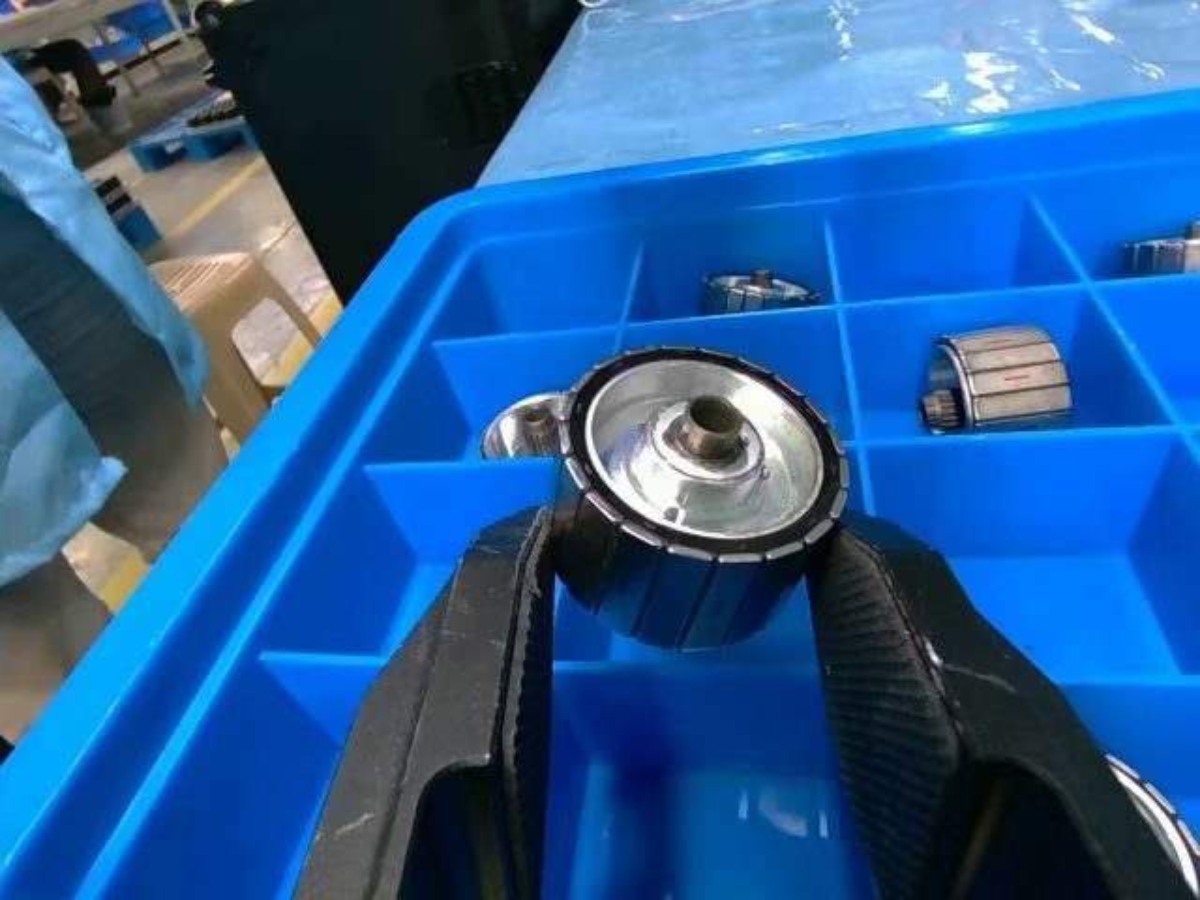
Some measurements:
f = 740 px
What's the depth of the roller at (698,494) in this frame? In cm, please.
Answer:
8.6 cm
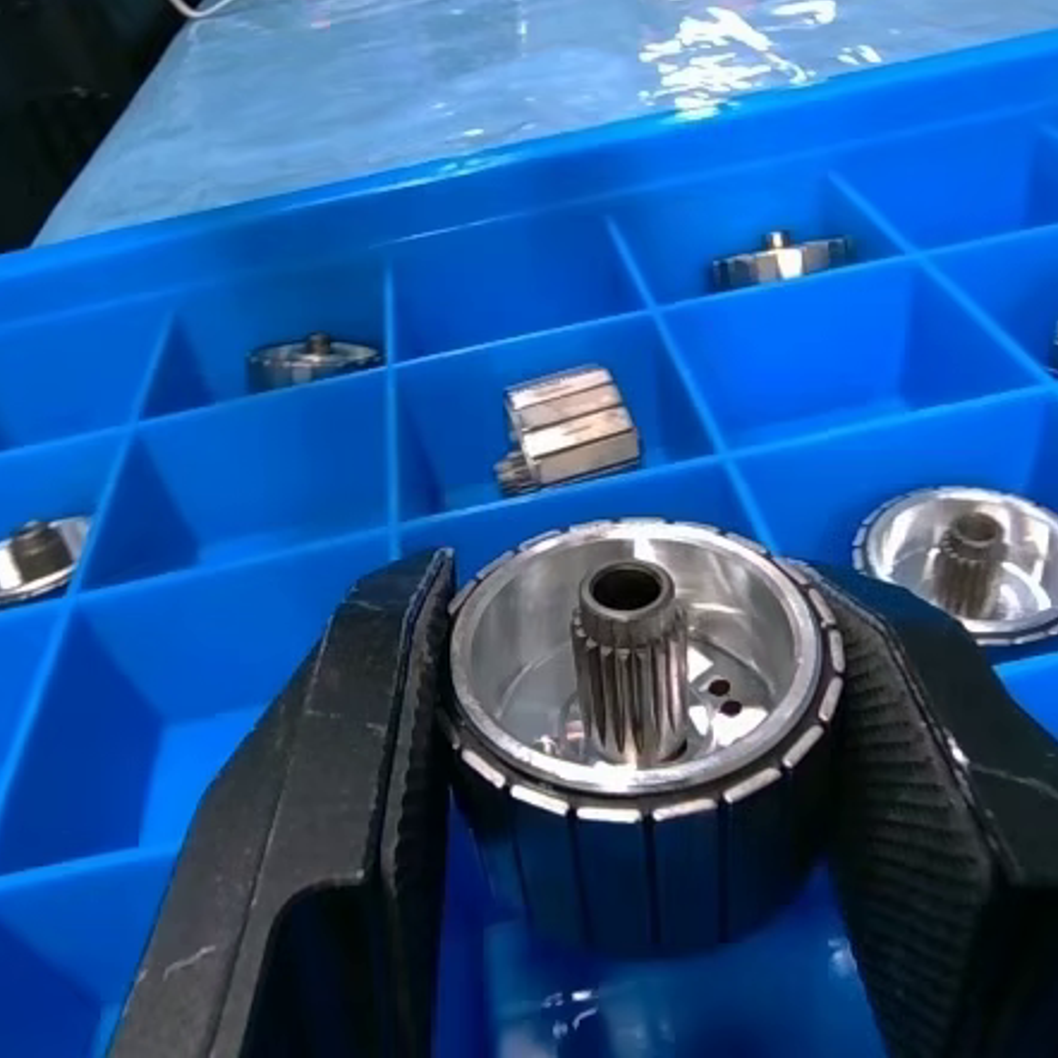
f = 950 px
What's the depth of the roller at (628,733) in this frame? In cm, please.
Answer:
7.6 cm
